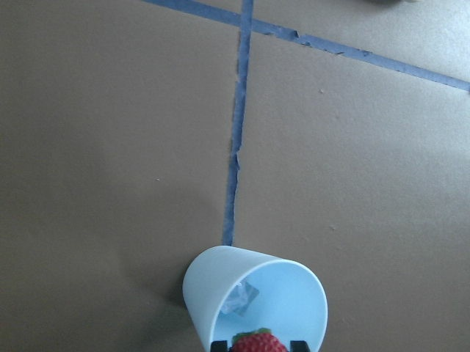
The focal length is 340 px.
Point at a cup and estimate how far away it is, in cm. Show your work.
Pixel: (289, 306)
Endpoints: (184, 298), (325, 298)
Apparent size = 325 - 184 = 141 px
Physical size ≈ 9.2 cm
Distance from the camera = focal length · physical size / apparent size = 340 · 9.2 / 141 = 22.2 cm
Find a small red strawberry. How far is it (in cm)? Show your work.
Pixel: (260, 340)
Endpoints: (232, 340), (278, 340)
Apparent size = 278 - 232 = 46 px
Physical size ≈ 2.4 cm
Distance from the camera = focal length · physical size / apparent size = 340 · 2.4 / 46 = 17.7 cm
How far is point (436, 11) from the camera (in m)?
0.363
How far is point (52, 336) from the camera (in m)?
0.217
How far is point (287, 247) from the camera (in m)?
0.294
